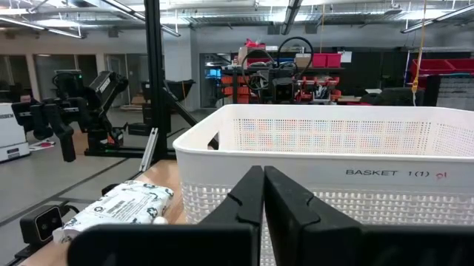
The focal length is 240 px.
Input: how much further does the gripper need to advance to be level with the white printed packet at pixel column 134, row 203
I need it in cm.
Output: Approx. 25.8 centimeters.
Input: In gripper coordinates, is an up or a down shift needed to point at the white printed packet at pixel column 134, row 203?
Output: Down.
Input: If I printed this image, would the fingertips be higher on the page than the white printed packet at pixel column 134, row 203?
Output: Yes.
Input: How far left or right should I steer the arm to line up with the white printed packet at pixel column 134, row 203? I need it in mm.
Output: Left: 196 millimeters.
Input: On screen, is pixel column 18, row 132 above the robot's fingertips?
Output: Yes.
